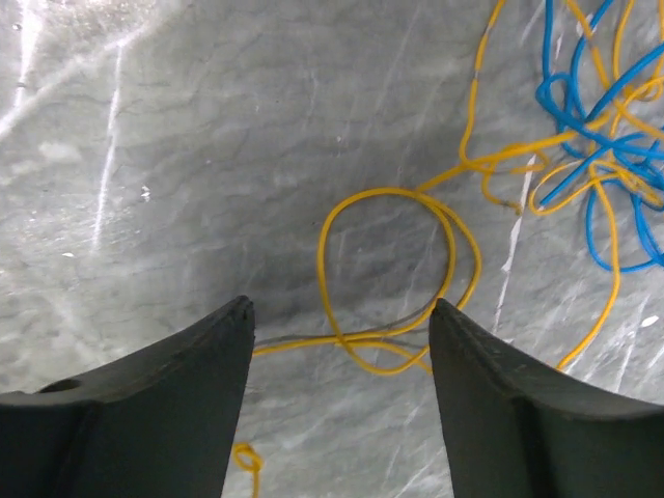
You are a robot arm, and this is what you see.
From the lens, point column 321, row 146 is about 0.135m away.
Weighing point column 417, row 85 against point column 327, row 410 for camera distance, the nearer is point column 417, row 85.
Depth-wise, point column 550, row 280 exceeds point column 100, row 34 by 0.065m.
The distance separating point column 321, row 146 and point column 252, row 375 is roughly 0.088m.
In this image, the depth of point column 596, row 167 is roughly 0.157m.
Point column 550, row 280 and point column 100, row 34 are 0.172m apart.
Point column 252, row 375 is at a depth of 0.168m.
